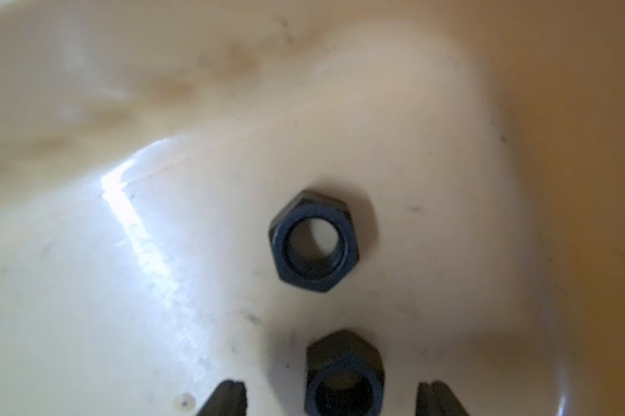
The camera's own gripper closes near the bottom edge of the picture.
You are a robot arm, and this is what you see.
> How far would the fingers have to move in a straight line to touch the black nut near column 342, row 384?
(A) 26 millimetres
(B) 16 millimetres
(B) 16 millimetres
